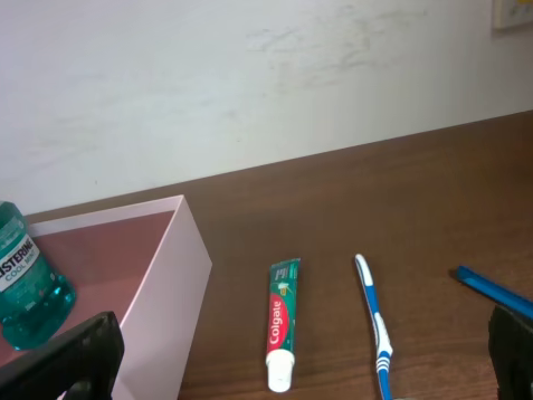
Relative to where the jaws point in the wrist view, the blue-white toothbrush is 136 mm down.
The distance from the fingertips to the toothpaste tube is 267 mm.
The left-right offset of the blue-white toothbrush with respect to the end effector is 63 mm right.
The approach depth from the fingertips to the blue-white toothbrush is about 121 mm.
